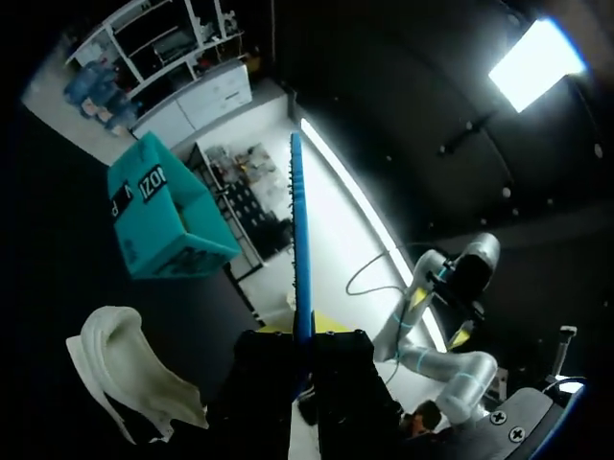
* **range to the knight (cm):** Knight not visible.
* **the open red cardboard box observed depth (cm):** Not in frame.
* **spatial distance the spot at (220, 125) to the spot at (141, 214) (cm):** 327
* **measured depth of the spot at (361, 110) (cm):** 276
